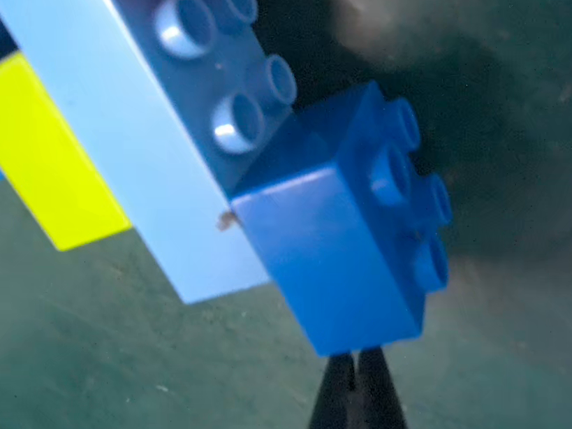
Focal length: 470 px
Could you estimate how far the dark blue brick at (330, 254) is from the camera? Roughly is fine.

3 in

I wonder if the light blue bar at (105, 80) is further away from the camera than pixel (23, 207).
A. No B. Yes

A. No

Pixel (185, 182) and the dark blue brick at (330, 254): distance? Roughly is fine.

1 in

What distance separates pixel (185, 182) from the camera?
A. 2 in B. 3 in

B. 3 in

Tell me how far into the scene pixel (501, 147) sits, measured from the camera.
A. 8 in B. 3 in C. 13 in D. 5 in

B. 3 in

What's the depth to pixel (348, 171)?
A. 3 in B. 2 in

A. 3 in

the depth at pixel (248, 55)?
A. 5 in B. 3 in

B. 3 in

